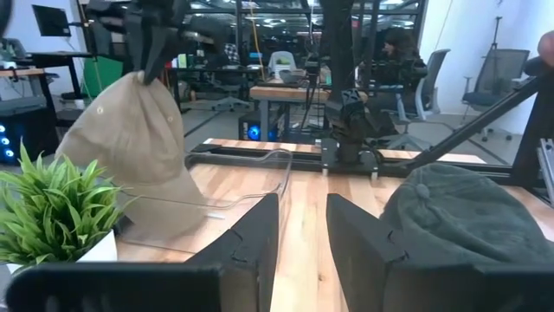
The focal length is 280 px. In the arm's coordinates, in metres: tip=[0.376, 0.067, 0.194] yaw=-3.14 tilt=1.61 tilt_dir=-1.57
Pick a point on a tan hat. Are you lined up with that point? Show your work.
Tan hat: at (125, 131)
Spot straight below the gripper: below the picture
Offset right in the picture ~ -0.203 m
Offset up in the picture ~ 0.240 m
Picture right, in the arm's axes = (cos(yaw), sin(yaw)) = (cos(-3.14), sin(-3.14)) = (-1.000, -0.002)
Picture up, in the arm's axes = (-sin(yaw), cos(yaw)) = (0.002, -1.000)
Move = offset right * picture right + offset up * picture up = -0.203 * (-1.000, -0.002) + 0.240 * (0.002, -1.000) = (0.203, -0.240) m
Target = tip + move = (0.376, 0.067) + (0.203, -0.240) = (0.579, -0.173) m
Length of the move = sqrt(0.203**2 + (-0.240)**2) = 0.314 m
Lined up (within 0.02 m)? 0.314 >= 0.02, so no
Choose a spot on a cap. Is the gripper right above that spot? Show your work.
Cap: at (448, 207)
Spot straight below the gripper: below the picture
Offset right in the picture ~ 0.167 m
Offset up in the picture ~ 0.171 m
Picture right, in the arm's axes = (cos(yaw), sin(yaw)) = (cos(-3.14), sin(-3.14)) = (-1.000, -0.002)
Picture up, in the arm's axes = (-sin(yaw), cos(yaw)) = (0.002, -1.000)
Move = offset right * picture right + offset up * picture up = 0.167 * (-1.000, -0.002) + 0.171 * (0.002, -1.000) = (-0.167, -0.171) m
Target = tip + move = (0.376, 0.067) + (-0.167, -0.171) = (0.209, -0.104) m
Length of the move = sqrt((-0.167)**2 + (-0.171)**2) = 0.239 m
Lined up (within 0.02 m)? 0.239 >= 0.02, so no
